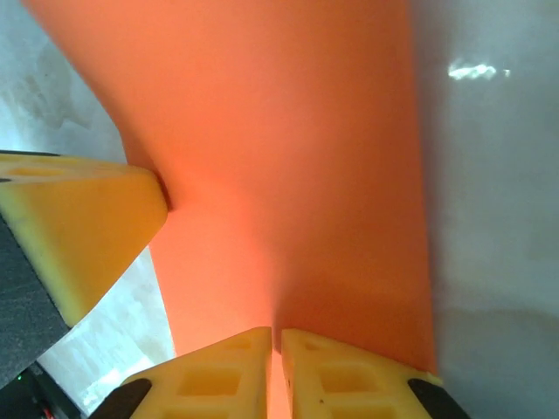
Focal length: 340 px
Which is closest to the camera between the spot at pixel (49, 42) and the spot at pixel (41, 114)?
the spot at pixel (49, 42)
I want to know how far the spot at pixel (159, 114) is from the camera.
9.1 centimeters
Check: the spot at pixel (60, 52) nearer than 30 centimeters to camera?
yes
